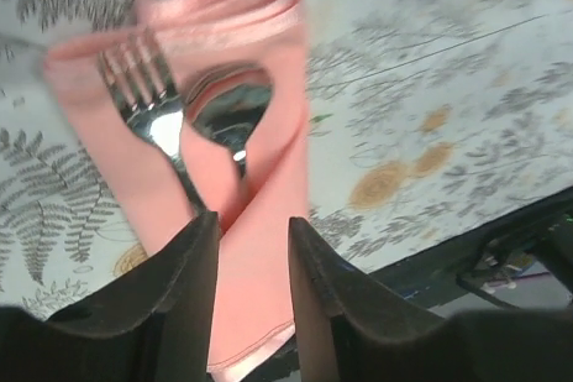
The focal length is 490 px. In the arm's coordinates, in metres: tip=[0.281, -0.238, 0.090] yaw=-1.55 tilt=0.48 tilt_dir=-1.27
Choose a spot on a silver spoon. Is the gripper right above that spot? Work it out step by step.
Silver spoon: at (229, 99)
Going straight down, the gripper lands at: (184, 119)
Gap right in the image ≈ 0.018 m
Gap up in the image ≈ 0.005 m
Image right, in the arm's axes = (cos(yaw), sin(yaw)) = (cos(-1.55), sin(-1.55)) = (0.021, -1.000)
Image up, in the arm's axes = (-sin(yaw), cos(yaw)) = (1.000, 0.021)
Move = gap right × image right + gap up × image up = 0.018 × (0.021, -1.000) + 0.005 × (1.000, 0.021) = (0.005, -0.018) m
Goal = tip + move = (0.281, -0.238) + (0.005, -0.018) = (0.286, -0.256) m
Length of the move = √(0.005² + (-0.018)²) = 0.019 m
Lined up (within 0.02 m)? 0.019 < 0.02, so yes
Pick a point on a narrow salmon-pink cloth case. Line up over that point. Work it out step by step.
Narrow salmon-pink cloth case: at (242, 16)
Going straight down, the gripper lands at: (184, 119)
Gap right in the image ≈ 0.022 m
Gap up in the image ≈ 0.041 m
Image right, in the arm's axes = (cos(yaw), sin(yaw)) = (cos(-1.55), sin(-1.55)) = (0.021, -1.000)
Image up, in the arm's axes = (-sin(yaw), cos(yaw)) = (1.000, 0.021)
Move = gap right × image right + gap up × image up = 0.022 × (0.021, -1.000) + 0.041 × (1.000, 0.021) = (0.041, -0.021) m
Goal = tip + move = (0.281, -0.238) + (0.041, -0.021) = (0.322, -0.259) m
Length of the move = √(0.041² + (-0.021)²) = 0.046 m
Lined up to begin with (within 0.02 m)? 0.046 ≥ 0.02, so no
